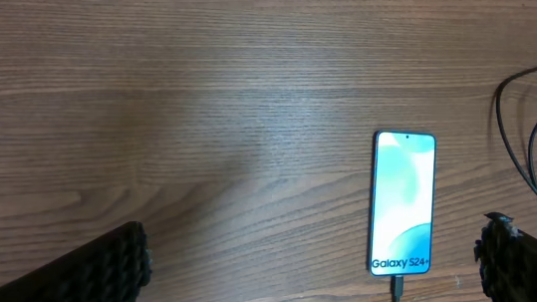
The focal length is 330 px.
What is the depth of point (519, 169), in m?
0.37
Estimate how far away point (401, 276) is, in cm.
35.8
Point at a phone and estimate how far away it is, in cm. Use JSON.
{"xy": [404, 159], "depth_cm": 35.9}
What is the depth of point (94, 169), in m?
0.29
